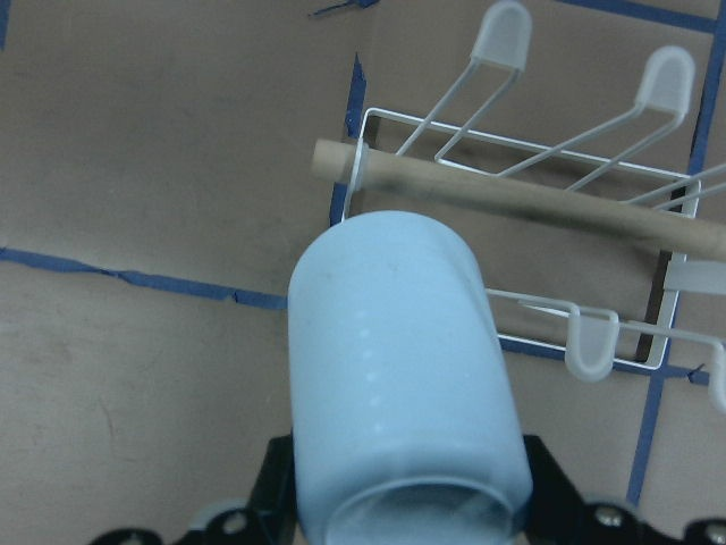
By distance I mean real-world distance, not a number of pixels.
line length the spot at pixel x=104, y=215 to the spot at pixel x=254, y=90: 12.9 centimetres
range to the spot at pixel x=560, y=28: 35.0 centimetres
measured depth of the spot at pixel x=438, y=400: 12.0 centimetres
lens-to-spot at pixel x=76, y=260 distance: 34.7 centimetres
camera-to-spot at pixel x=104, y=215 distance: 34.7 centimetres
